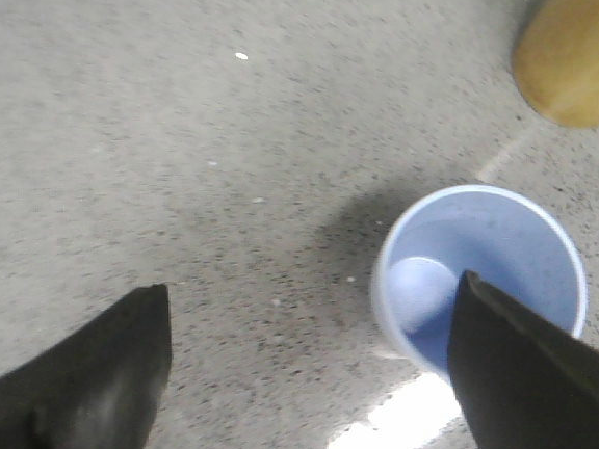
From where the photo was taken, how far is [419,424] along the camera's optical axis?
285mm

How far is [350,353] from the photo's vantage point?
29.2 centimetres

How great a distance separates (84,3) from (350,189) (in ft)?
0.702

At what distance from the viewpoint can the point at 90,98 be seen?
32.1cm

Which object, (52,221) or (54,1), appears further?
(54,1)

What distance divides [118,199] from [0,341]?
0.329 ft

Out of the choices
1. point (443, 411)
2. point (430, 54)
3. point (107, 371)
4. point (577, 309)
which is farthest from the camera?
point (430, 54)

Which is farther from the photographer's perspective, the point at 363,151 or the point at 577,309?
the point at 363,151

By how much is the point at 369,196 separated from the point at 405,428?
0.429 feet

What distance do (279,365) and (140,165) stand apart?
0.145m

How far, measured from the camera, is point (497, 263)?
25.1 cm

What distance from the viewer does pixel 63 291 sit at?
299 millimetres

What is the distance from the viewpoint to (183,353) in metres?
0.292

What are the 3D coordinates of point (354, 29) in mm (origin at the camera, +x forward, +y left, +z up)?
(331, -36, 129)

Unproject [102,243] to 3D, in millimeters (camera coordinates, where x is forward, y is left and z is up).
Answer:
(304, 116, -11)

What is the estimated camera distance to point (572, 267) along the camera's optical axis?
0.669ft

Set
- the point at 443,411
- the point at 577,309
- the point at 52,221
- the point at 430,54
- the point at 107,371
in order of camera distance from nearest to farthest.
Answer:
the point at 107,371 < the point at 577,309 < the point at 443,411 < the point at 52,221 < the point at 430,54

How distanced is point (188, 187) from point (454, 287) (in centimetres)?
16.8

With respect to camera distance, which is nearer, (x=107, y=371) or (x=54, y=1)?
(x=107, y=371)

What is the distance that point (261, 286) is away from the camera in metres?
0.299

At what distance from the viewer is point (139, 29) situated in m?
0.330

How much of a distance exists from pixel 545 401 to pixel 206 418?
0.777 ft

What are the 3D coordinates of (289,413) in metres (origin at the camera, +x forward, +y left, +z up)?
(0.286, 0.005, -0.103)
